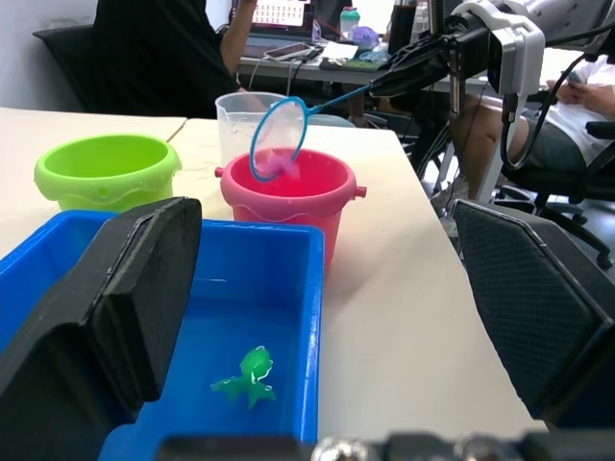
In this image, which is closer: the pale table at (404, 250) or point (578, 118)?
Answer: the pale table at (404, 250)
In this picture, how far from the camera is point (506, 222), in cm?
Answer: about 7.5 centimeters
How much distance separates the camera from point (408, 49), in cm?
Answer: about 32.3 centimeters
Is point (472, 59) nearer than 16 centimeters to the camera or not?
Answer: no
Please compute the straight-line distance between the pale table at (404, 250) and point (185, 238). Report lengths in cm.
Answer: about 31.3 centimeters
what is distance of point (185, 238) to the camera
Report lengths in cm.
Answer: about 8.6 centimeters
